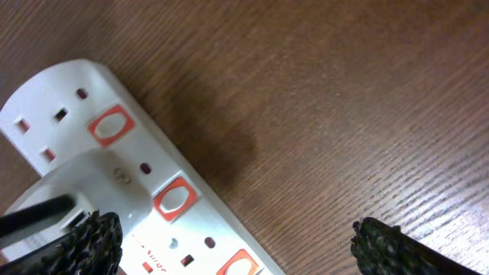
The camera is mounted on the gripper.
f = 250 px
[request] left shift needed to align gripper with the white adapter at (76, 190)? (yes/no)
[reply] yes
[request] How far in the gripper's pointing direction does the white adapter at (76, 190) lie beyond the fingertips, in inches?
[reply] 0.6
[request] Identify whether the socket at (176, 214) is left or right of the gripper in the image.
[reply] left
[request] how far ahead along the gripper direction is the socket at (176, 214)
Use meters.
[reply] 0.036
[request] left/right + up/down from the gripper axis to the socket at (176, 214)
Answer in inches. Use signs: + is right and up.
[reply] -1.5, -1.0
